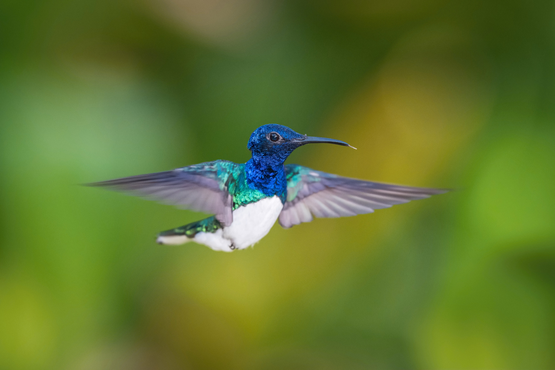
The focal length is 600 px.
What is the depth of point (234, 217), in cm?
21.3
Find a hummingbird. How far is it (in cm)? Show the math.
Location: (259, 193)
Edge pixels: (90, 185), (445, 191)
Apparent span = √((445 - 90)² + (191 - 185)²) = 355 px
True span ≈ 12.5 cm
Depth = focal length × true span / apparent span = 600 × 12.5 / 355 = 21.1 cm
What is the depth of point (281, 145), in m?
0.188
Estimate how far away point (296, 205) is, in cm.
25.5
